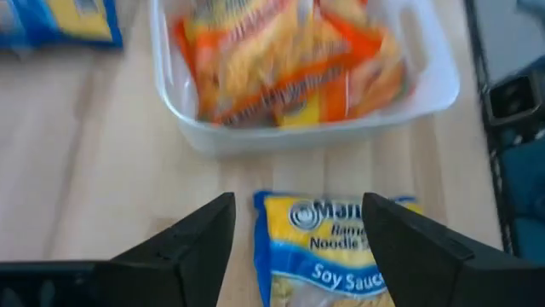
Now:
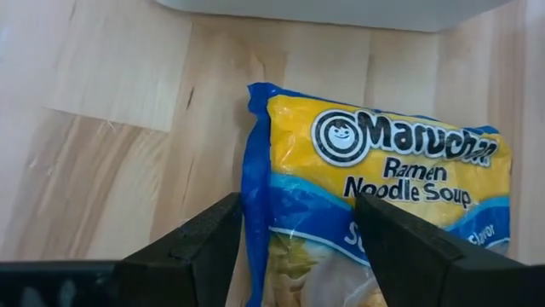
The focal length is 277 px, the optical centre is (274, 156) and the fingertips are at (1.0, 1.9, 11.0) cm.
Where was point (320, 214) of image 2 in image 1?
[296, 261]
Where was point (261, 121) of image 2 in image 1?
[261, 212]
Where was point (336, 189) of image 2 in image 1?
[305, 245]
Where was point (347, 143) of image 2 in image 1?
[308, 219]
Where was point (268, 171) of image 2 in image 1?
[267, 239]
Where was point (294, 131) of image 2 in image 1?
[278, 216]
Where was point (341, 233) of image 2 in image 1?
[310, 271]
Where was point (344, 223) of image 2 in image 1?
[312, 265]
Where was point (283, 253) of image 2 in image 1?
[278, 285]
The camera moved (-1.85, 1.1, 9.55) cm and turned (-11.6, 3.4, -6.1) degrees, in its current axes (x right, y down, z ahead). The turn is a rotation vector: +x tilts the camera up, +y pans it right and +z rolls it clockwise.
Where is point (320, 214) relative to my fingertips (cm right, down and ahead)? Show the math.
Same point in image 1: (296, 261)
Lens distortion: small
Without the rotation = (296, 261) rotated by (11.6, -3.4, 6.1) degrees = (271, 201)
Parallax in x = 271 - 320 = -49 px
Pixels from centre = 271 - 274 = -3 px
Depth = (focal length × move right - pixels from centre × move ahead) / parallax = (277 × (-1.85) - (-3) × 9.55) / (-49) = (-512.45 - (-28.65)) / (-49) = -483.8 / (-49) = 9.9 cm
Right of the camera = (x - centre x) × depth / focal length = (320 - 274) × 9.9 / 277 = 1.6 cm
Down from the camera = (y - centre y) × depth / focal length = (214 - 156) × 9.9 / 277 = 2.1 cm
Offset = (right, down, depth) - fingertips = (1.6, 2.1, 9.9) - (1.0, 1.9, 11.0) = (0.6, 0.2, -1.1) cm
Between the fingers? yes
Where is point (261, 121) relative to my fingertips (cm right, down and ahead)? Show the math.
Same point in image 1: (261, 212)
Lens distortion: small
Without the rotation = (261, 212) rotated by (11.6, -3.4, 6.1) degrees = (242, 153)
Parallax in y = 153 - 121 = 32 px
Pixels from centre = 153 - 156 = -3 px
Depth = (focal length × move down - pixels from centre × move ahead) / parallax = (277 × 1.1 - (-3) × 9.55) / 32 = (304.7 - (-28.65)) / 32 = 333.35 / 32 = 10.4 cm
Right of the camera = (x - centre x) × depth / focal length = (261 - 274) × 10.4 / 277 = -0.5 cm
Down from the camera = (y - centre y) × depth / focal length = (121 - 156) × 10.4 / 277 = -1.3 cm
Offset = (right, down, depth) - fingertips = (-0.5, -1.3, 10.4) - (1.0, 1.9, 11.0) = (-1.5, -3.2, -0.6) cm
Between the fingers? no
